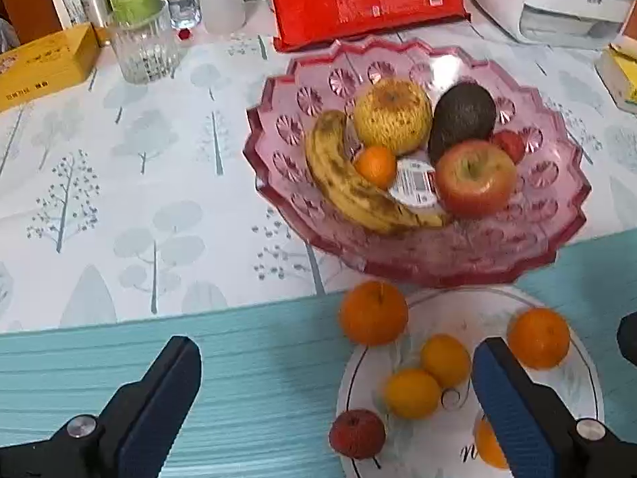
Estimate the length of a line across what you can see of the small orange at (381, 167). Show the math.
True size ≈ 3.6 cm
Edges: (362, 150), (395, 180)
Size in the image = √((395 − 362)² + (180 − 150)²) = 45 px
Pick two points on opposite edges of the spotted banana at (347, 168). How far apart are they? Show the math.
True size ≈ 11.1 cm
Edges: (309, 130), (408, 229)
Size in the image = √((408 − 309)² + (229 − 130)²) = 140 px
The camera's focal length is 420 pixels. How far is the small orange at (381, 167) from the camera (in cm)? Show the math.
Distance = focal length × true size ÷ size in the image = 420 × 3.6 ÷ 45 = 33.6 cm
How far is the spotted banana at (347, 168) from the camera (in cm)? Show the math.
Distance = focal length × true size ÷ size in the image = 420 × 11.1 ÷ 140 = 33.3 cm
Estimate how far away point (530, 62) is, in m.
0.504
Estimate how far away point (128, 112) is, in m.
0.423
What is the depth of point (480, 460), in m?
0.237
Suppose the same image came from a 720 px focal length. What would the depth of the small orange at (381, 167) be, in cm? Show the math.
Distance = focal length × true size ÷ size in the image = 720 × 3.6 ÷ 45 = 57.6 cm
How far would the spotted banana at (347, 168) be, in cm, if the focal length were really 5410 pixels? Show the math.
Distance = focal length × true size ÷ size in the image = 5410 × 11.1 ÷ 140 = 428.9 cm
